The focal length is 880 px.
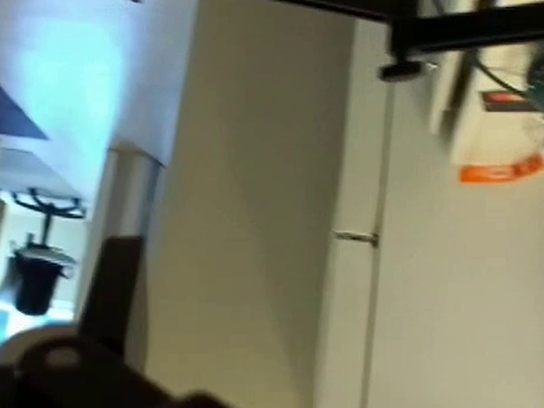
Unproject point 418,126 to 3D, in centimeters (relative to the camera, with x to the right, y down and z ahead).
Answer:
(32.7, -17.5, 200.0)

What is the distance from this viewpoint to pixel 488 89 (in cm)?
152.1

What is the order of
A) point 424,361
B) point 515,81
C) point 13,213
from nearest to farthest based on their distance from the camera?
1. point 515,81
2. point 424,361
3. point 13,213

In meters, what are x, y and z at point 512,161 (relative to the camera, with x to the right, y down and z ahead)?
(0.516, -0.093, 1.937)

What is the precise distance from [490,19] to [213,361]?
55.39 inches

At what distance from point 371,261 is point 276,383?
0.336 m

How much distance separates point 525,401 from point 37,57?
7.169ft

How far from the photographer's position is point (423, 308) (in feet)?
6.173

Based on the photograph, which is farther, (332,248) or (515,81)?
(332,248)

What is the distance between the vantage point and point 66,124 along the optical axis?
3925 millimetres

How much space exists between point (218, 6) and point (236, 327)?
0.844 m

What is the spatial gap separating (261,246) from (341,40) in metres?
0.562

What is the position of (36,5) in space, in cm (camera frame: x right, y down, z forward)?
(-76.6, -64.6, 280.0)

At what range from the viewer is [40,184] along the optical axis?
4.621 metres

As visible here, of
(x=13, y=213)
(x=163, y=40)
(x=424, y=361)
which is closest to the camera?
(x=424, y=361)

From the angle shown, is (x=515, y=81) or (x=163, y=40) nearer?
(x=515, y=81)

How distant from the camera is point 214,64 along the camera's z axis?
2224 mm

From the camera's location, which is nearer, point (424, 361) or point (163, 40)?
point (424, 361)

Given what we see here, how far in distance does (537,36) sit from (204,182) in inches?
58.65

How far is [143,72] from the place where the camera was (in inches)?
127.00

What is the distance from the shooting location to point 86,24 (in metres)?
2.888

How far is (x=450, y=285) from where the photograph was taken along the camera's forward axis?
1.886 metres

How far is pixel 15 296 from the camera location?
4463mm
